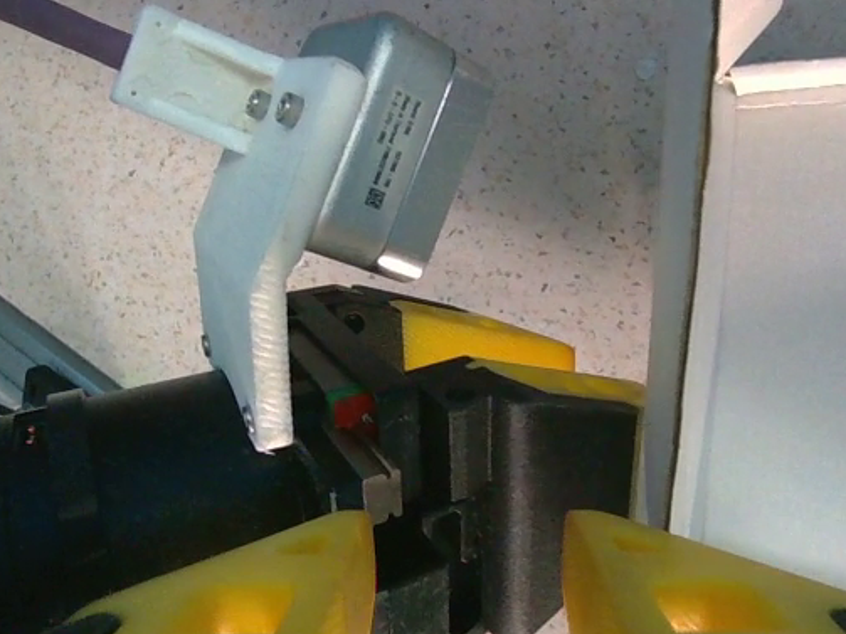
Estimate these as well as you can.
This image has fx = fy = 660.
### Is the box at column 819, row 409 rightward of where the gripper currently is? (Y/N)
Y.

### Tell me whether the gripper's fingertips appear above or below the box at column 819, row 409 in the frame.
Below.

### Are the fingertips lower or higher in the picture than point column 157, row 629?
Higher.

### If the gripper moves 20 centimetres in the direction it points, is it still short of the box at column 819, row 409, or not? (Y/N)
N.

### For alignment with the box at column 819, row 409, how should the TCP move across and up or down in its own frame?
13.2 centimetres right / 7.1 centimetres down.

